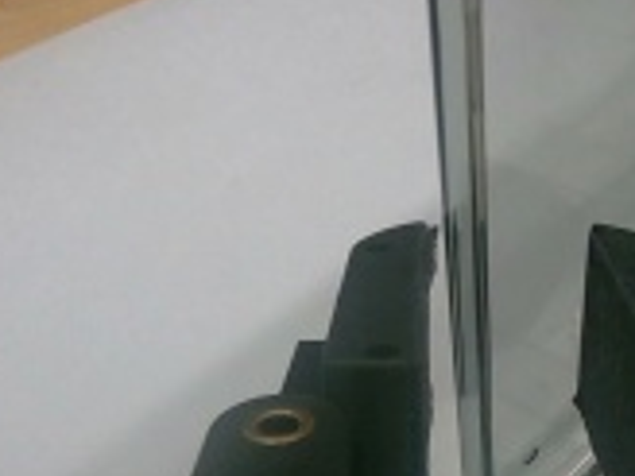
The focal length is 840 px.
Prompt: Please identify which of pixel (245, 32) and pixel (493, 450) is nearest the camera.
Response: Pixel (493, 450) is closer.

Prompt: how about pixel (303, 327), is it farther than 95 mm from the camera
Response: yes

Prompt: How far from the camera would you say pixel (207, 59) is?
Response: About 301 mm.

